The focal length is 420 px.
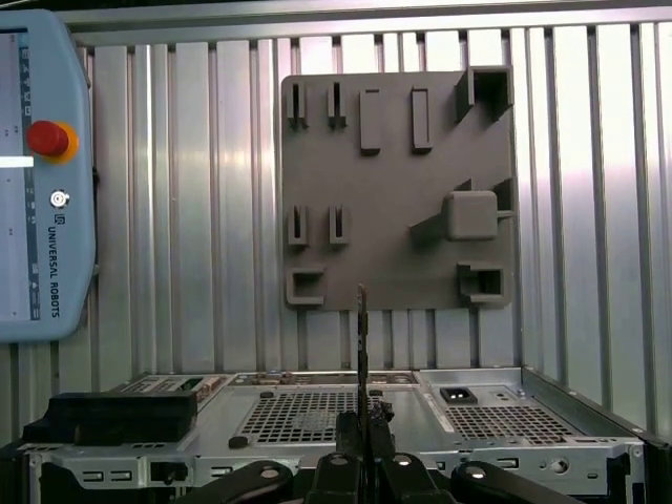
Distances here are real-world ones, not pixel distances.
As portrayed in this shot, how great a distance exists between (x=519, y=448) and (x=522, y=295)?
0.636 ft

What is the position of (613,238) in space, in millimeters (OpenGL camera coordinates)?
(255, 17, -377)

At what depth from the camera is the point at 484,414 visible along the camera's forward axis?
301 mm

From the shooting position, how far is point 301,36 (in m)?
0.39

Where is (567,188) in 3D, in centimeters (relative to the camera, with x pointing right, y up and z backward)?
(21.4, 6.4, -38.0)

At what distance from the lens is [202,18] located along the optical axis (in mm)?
394

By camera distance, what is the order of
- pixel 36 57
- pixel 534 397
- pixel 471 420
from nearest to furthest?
1. pixel 471 420
2. pixel 534 397
3. pixel 36 57

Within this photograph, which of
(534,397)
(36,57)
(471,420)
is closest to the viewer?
(471,420)

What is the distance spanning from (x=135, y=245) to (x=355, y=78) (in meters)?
0.26

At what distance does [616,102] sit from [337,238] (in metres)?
0.29

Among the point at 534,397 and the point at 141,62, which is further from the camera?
the point at 141,62

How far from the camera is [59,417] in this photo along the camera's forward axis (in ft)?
0.80

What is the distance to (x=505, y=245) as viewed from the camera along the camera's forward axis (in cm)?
37.6

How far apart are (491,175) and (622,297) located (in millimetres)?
163

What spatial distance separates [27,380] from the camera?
1.277 ft

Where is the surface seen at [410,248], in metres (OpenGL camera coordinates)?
(0.068, 0.008, -0.378)

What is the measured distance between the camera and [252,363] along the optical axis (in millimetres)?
385

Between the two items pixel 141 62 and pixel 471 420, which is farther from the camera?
pixel 141 62

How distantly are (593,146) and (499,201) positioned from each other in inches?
4.35

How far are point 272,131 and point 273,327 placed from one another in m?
0.18

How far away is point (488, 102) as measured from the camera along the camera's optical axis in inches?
14.90

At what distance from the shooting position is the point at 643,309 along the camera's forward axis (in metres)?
0.38

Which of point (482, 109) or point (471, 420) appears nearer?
point (471, 420)
